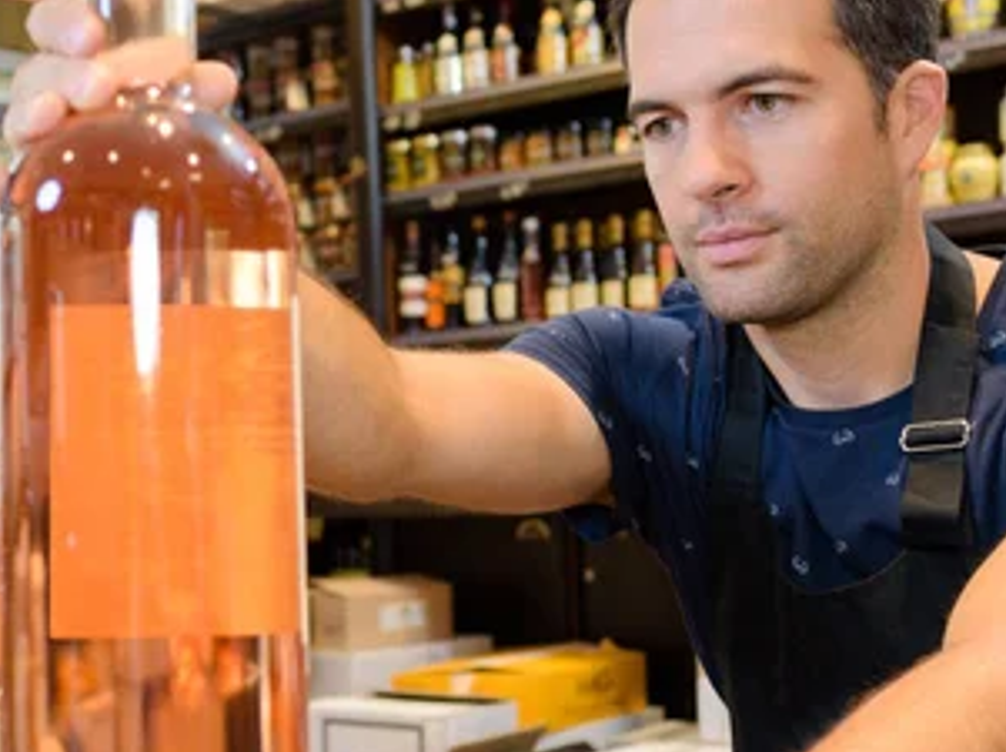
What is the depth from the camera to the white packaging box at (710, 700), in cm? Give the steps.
Edge pixels: (699, 662), (703, 739)
Actual size parallel to the image plane ~ 14.1 cm
Size in the image = sqrt((703 - 699)**2 + (739 - 662)**2) = 77 px
Focal length ~ 1670 px
Distance from the camera = focal length * actual size / size in the image = 1670 * 14.1 / 77 = 305.8 cm
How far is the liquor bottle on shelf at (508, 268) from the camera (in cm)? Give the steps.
Edge pixels: (508, 214), (509, 324)
Actual size parallel to the image plane ~ 26.7 cm
Size in the image = sqrt((509 - 508)**2 + (324 - 214)**2) = 110 px
Distance from the camera = focal length * actual size / size in the image = 1670 * 26.7 / 110 = 405.4 cm
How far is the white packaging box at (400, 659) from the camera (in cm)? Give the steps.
Edge pixels: (309, 666), (491, 648)
Actual size parallel to the image plane ~ 39.1 cm
Size in the image = sqrt((491 - 309)**2 + (666 - 648)**2) = 183 px
Distance from the camera = focal length * actual size / size in the image = 1670 * 39.1 / 183 = 356.8 cm
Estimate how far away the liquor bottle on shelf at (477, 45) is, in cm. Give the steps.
Edge pixels: (473, 10), (478, 88)
Actual size parallel to the image plane ~ 18.9 cm
Size in the image = sqrt((478 - 473)**2 + (88 - 10)**2) = 78 px
Distance from the camera = focal length * actual size / size in the image = 1670 * 18.9 / 78 = 404.7 cm
